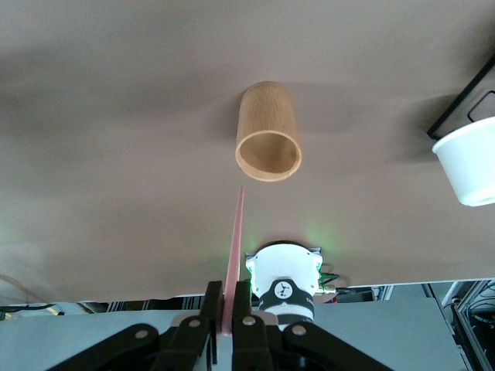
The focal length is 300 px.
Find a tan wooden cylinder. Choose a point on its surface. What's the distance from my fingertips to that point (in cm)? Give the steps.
Where the fingertips would meet: at (229, 295), depth ≈ 16.4 cm
Tan wooden cylinder: at (268, 154), depth ≈ 42.4 cm
Ahead = object depth − fingertip depth = 42.4 − 16.4 = 26.0 cm
Right of the fingertips ≈ 3.8 cm
Down from the fingertips ≈ -10.5 cm
Distance = √(ahead² + right² + down²) = √(26.0² + 3.8² + (-10.5)²) = 28.3 cm
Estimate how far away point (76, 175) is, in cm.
56.8
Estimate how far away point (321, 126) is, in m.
0.480
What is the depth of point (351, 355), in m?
0.094
